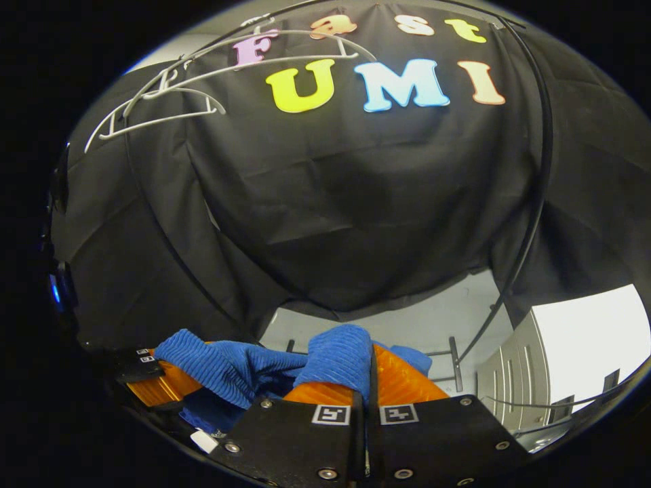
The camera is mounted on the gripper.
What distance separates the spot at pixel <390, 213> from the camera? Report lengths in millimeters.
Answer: About 934 mm.
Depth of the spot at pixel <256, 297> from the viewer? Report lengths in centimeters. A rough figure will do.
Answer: The depth is 132 cm.
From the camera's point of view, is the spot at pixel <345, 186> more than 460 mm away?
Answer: yes
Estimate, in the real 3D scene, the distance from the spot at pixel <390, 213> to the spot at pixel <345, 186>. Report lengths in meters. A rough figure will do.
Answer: approx 0.24 m
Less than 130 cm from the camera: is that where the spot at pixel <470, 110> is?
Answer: yes
